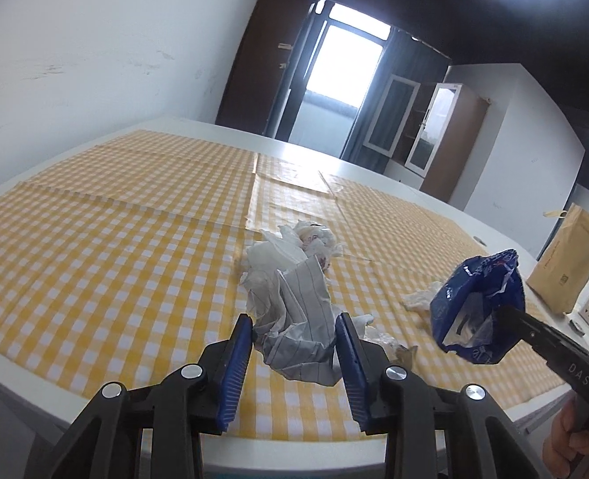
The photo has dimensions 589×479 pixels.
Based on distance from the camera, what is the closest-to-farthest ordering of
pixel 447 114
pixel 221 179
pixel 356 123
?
1. pixel 221 179
2. pixel 447 114
3. pixel 356 123

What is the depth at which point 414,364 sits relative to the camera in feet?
0.78

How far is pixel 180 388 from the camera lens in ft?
0.22

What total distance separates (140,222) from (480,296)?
14.53 inches

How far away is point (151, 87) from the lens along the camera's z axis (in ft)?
2.73

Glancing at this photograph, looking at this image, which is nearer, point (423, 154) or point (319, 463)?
point (319, 463)

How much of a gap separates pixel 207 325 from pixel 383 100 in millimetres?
3537

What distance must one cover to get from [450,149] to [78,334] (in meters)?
2.90

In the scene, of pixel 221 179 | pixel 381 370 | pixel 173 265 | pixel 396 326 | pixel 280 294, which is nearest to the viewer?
pixel 381 370

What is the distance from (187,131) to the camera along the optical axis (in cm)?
82.7

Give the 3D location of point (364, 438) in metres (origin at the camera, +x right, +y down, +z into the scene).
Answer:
(0.052, 0.143, 0.154)

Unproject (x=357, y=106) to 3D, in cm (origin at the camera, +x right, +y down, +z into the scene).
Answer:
(87.1, -186.2, 341.1)

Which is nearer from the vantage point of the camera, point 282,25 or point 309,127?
point 282,25

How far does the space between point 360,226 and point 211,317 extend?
1.251ft

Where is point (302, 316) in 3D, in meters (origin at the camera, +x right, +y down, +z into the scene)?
(0.004, 0.033, 0.116)

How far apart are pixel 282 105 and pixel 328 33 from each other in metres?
1.27

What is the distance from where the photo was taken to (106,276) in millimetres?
207

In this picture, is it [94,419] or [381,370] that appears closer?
[94,419]

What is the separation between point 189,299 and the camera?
0.737 ft

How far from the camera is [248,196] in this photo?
0.47 metres

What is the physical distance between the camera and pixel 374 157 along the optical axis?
3.35m

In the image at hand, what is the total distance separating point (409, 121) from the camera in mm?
2897

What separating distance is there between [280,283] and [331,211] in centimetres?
43.4
